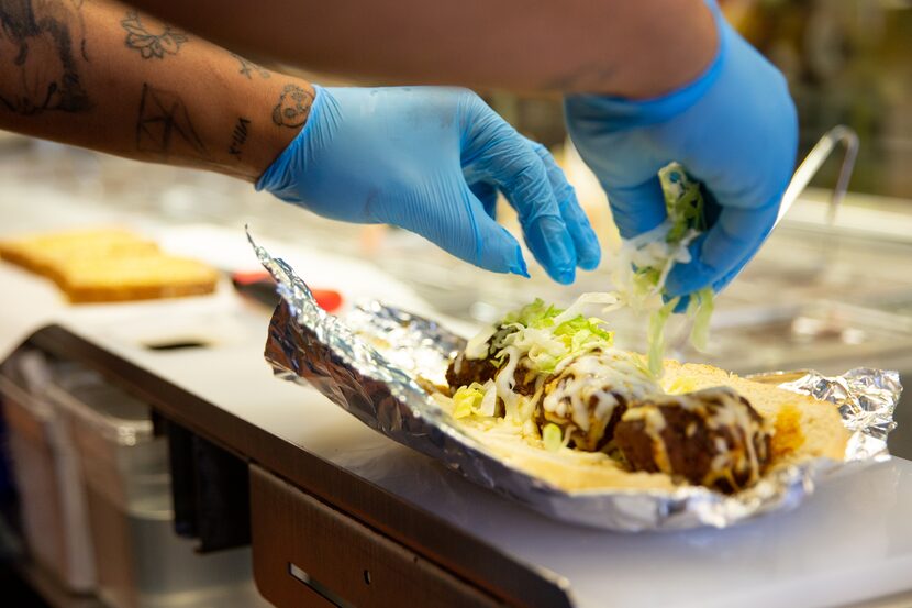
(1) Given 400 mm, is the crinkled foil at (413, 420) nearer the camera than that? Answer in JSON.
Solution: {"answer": false}
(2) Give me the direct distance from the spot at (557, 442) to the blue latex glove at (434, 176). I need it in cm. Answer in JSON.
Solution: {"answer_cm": 18.6}
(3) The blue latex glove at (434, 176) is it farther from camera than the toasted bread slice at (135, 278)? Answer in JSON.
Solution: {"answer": false}
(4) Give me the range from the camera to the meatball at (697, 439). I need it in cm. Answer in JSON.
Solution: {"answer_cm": 67.1}
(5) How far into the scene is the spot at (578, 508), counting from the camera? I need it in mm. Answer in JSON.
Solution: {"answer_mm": 650}
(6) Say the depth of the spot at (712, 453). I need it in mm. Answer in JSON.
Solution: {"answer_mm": 668}
